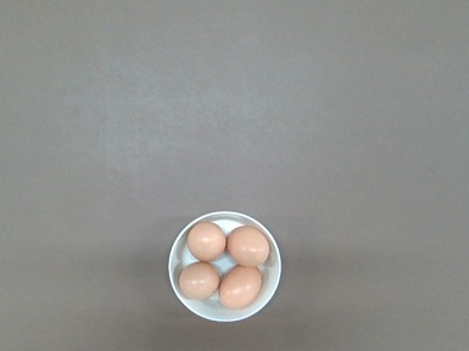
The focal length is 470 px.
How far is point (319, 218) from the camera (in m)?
0.542
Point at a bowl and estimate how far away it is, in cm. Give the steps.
Pixel: (211, 310)
Endpoints: (168, 266), (280, 266)
Span in the image = 280 - 168 = 112 px
Physical span ≈ 12.1 cm
Distance = focal length × physical span / span in the image = 470 × 12.1 / 112 = 50.8 cm
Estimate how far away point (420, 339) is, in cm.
56.0
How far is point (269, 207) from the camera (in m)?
0.541
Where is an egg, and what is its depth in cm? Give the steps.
Pixel: (240, 285)
Endpoints: (219, 287), (261, 287)
Span in the image = 261 - 219 = 42 px
Physical span ≈ 4.5 cm
Distance = focal length × physical span / span in the image = 470 × 4.5 / 42 = 50.4 cm
